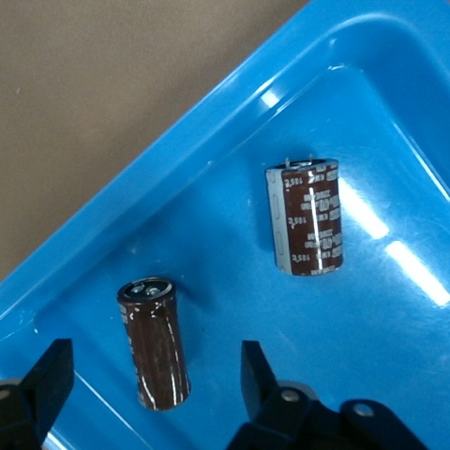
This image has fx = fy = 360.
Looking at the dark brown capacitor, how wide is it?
approx. 0.024 meters
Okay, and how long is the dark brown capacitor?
approx. 0.067 meters
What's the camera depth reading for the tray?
approx. 0.172 meters
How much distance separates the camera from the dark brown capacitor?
approx. 0.174 meters
